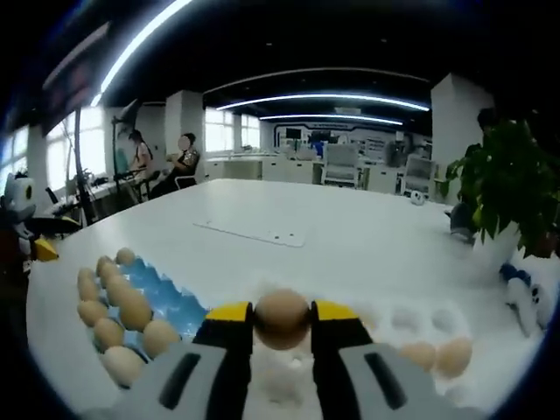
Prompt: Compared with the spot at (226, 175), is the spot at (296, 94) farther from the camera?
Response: Yes

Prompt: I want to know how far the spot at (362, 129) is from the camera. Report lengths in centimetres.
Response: 521

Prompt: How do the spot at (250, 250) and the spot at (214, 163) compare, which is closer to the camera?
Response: spot at (250, 250)

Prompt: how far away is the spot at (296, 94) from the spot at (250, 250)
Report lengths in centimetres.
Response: 487

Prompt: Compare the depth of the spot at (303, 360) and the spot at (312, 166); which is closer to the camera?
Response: spot at (303, 360)

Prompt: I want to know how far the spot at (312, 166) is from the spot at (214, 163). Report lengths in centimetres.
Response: 178

